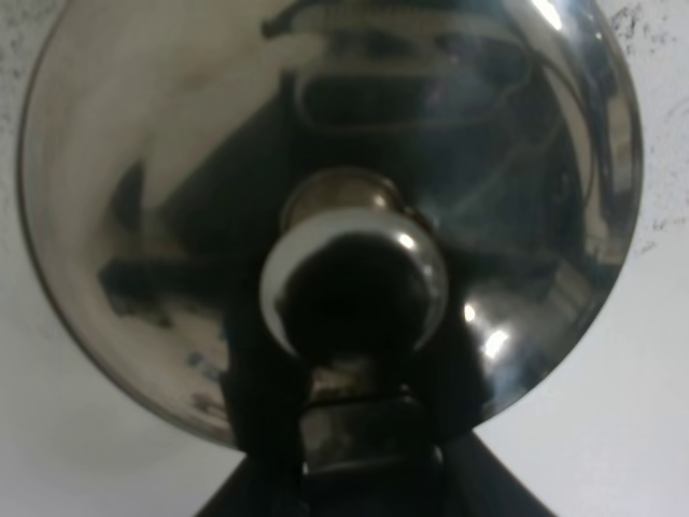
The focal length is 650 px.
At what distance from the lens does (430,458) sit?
0.308 feet

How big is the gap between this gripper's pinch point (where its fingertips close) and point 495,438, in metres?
0.066

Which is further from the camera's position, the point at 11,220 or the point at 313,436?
the point at 11,220

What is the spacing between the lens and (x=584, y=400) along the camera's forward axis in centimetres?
17.3

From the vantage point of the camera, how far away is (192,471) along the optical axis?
0.179 metres

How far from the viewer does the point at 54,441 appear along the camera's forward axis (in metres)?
0.176

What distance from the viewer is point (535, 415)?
0.174 metres

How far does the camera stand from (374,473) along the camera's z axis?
0.093 m

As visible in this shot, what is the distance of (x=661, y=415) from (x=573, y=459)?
26 millimetres

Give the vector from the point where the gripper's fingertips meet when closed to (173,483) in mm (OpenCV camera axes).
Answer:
(-52, 31, 57)

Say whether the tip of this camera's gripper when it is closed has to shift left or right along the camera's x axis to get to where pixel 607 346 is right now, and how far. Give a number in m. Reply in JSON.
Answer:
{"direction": "right", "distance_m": 0.062}

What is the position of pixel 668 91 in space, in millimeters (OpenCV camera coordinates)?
(71, -38, 147)

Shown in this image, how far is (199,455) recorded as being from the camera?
0.584ft

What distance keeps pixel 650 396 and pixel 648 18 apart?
0.094 m

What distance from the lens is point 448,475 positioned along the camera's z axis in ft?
0.293

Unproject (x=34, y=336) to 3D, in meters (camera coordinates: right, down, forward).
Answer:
(-0.079, 0.019, 0.164)

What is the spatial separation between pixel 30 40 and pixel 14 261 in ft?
0.170

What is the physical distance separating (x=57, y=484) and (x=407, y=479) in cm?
13.0

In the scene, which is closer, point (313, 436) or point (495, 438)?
point (313, 436)

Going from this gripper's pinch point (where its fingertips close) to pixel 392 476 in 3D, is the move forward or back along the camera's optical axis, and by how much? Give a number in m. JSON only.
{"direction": "back", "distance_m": 0.033}

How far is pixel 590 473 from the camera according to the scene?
0.179 metres

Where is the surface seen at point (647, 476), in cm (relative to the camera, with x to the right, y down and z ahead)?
(8.1, 5.9, 17.9)

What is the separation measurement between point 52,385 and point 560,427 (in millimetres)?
134
